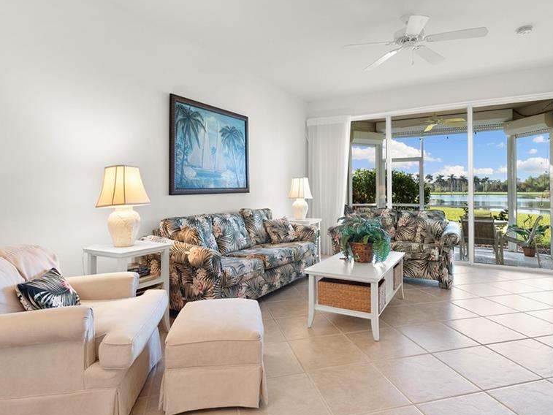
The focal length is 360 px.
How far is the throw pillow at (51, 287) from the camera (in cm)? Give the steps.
Endpoints: (22, 306), (69, 283)
Physical span ≈ 26.8 cm
Span in pixels = sqrt((69 - 22)^2 + (306 - 283)^2) = 52 px
Distance = focal length * physical span / span in pixels = 360 * 26.8 / 52 = 185.5 cm
